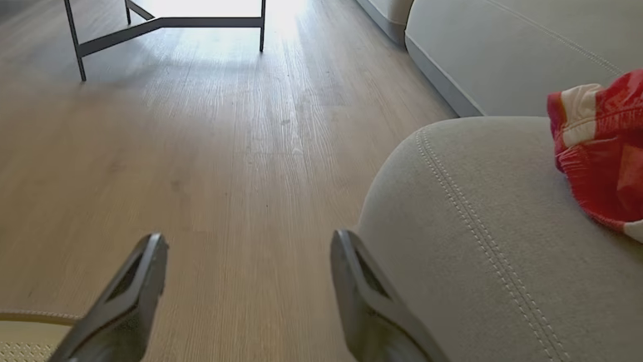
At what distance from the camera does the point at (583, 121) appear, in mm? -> 334 millimetres
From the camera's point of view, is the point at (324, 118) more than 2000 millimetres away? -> no
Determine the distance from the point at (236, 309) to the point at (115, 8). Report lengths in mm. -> 1929 millimetres
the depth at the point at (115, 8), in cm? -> 195.4 centimetres
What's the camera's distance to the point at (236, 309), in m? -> 0.649 metres
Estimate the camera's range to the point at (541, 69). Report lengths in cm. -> 86.8 centimetres
